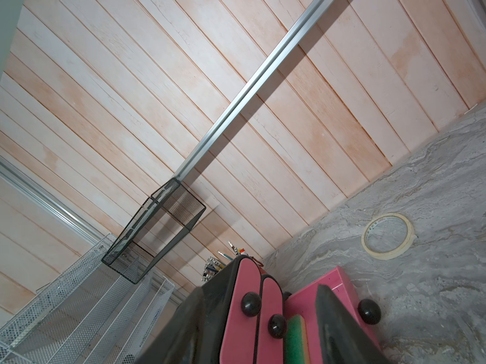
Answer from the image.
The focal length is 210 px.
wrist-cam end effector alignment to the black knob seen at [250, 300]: Left 19 millimetres and down 192 millimetres
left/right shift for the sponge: Right 56 millimetres
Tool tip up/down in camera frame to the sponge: Down
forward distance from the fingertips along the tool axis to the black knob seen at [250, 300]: 134 millimetres
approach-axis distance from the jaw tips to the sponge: 140 millimetres
